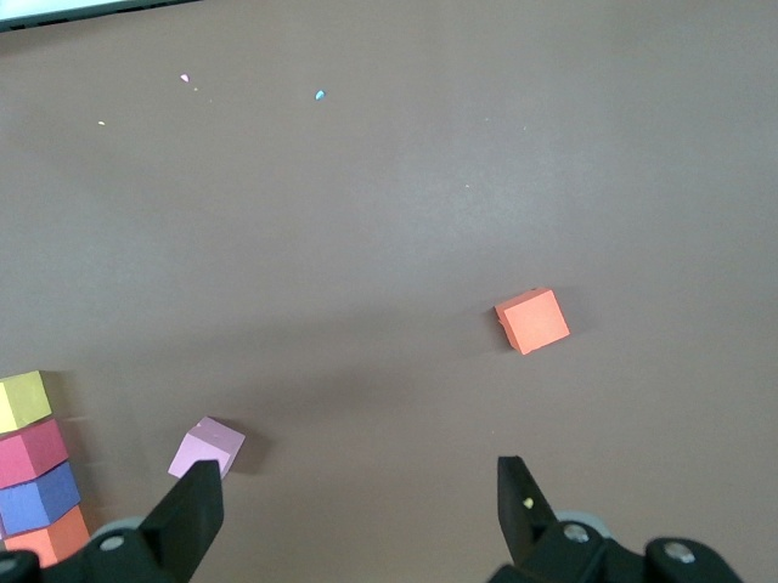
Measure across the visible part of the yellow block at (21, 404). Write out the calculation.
True size ~ 6.3 cm
Edges: (15, 377), (26, 424)
Apparent size = sqrt((26 - 15)**2 + (424 - 377)**2) = 48 px
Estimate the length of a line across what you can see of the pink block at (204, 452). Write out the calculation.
True size ~ 6.5 cm
Edges: (183, 442), (229, 465)
Apparent size = sqrt((229 - 183)**2 + (465 - 442)**2) = 51 px
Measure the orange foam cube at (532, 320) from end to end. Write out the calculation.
True size ~ 7.0 cm
Edges: (505, 332), (560, 308)
Apparent size = sqrt((560 - 505)**2 + (332 - 308)**2) = 60 px
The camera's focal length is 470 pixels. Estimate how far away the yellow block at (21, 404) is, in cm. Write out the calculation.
Distance = focal length * true size / apparent size = 470 * 6.3 / 48 = 61.7 cm
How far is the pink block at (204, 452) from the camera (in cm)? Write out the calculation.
Distance = focal length * true size / apparent size = 470 * 6.5 / 51 = 59.9 cm
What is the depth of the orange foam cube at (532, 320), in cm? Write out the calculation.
Distance = focal length * true size / apparent size = 470 * 7.0 / 60 = 54.8 cm
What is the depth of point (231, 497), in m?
0.653
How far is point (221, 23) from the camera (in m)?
0.594
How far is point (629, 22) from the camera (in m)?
0.576
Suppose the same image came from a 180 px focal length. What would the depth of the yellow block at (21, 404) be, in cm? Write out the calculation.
Distance = focal length * true size / apparent size = 180 * 6.3 / 48 = 23.6 cm
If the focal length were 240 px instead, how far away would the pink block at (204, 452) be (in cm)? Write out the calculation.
Distance = focal length * true size / apparent size = 240 * 6.5 / 51 = 30.6 cm
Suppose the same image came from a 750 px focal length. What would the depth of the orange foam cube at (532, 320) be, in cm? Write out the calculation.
Distance = focal length * true size / apparent size = 750 * 7.0 / 60 = 87.5 cm
